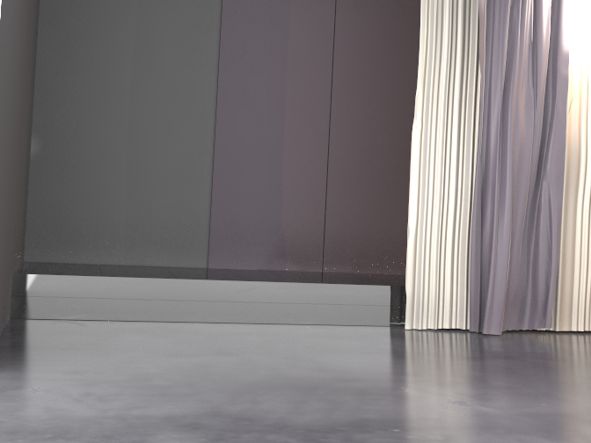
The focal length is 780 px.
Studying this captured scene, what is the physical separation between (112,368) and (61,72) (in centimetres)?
319

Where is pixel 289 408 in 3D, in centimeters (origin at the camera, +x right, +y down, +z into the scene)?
(-3, 76, 323)

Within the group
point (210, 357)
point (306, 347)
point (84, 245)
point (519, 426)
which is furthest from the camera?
point (84, 245)

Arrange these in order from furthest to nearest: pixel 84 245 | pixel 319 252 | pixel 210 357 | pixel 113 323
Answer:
pixel 319 252, pixel 84 245, pixel 113 323, pixel 210 357

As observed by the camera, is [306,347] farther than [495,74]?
No

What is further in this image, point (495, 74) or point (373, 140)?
point (373, 140)

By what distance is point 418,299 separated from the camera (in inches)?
225

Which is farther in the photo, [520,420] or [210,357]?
[210,357]

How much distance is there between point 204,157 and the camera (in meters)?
6.45

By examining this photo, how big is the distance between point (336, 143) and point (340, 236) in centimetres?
80

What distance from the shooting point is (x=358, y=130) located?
679cm

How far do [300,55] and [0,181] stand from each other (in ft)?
10.9

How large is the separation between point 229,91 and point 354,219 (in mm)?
1540

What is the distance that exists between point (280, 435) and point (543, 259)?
11.7 feet

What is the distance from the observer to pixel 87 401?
10.3ft

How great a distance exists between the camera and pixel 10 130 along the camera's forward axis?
4365 mm

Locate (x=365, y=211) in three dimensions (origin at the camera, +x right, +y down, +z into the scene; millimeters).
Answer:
(606, -90, 6825)

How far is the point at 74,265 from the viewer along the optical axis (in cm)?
596

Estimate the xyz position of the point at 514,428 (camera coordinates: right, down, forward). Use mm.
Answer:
(859, 812, 3148)

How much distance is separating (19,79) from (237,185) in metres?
2.24

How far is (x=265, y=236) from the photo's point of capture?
659 centimetres

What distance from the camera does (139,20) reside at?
628cm

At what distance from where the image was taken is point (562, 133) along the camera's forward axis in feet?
19.1
